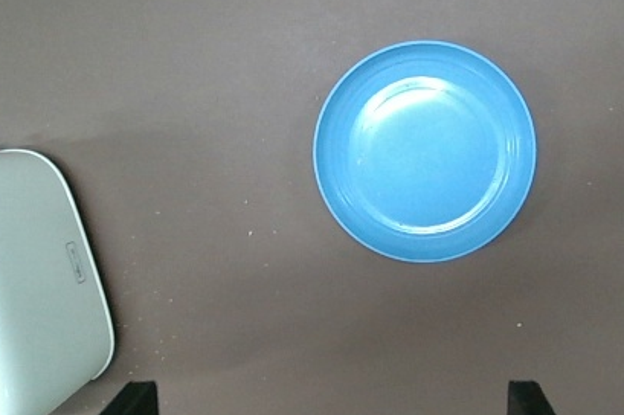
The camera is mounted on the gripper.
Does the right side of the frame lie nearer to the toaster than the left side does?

No

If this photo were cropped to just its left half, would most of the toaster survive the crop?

Yes

